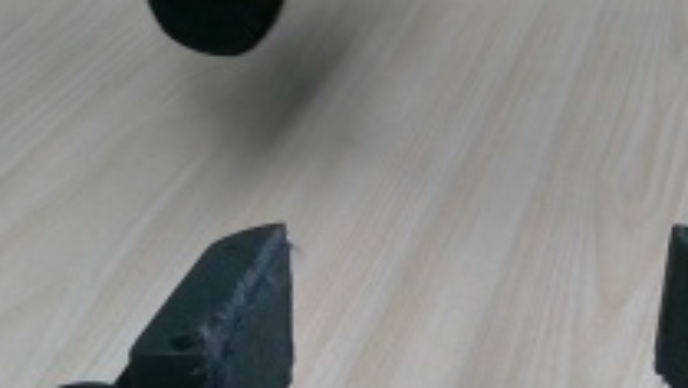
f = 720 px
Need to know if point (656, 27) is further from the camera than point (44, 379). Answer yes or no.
Yes.
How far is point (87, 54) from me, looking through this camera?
Point (87, 54) sits about 13.1 inches away.
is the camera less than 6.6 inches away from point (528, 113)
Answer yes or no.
No.
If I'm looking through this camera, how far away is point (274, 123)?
Close to 11.6 inches.
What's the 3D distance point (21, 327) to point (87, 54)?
~5.8 inches
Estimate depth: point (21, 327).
Somewhere near 9.0 inches.
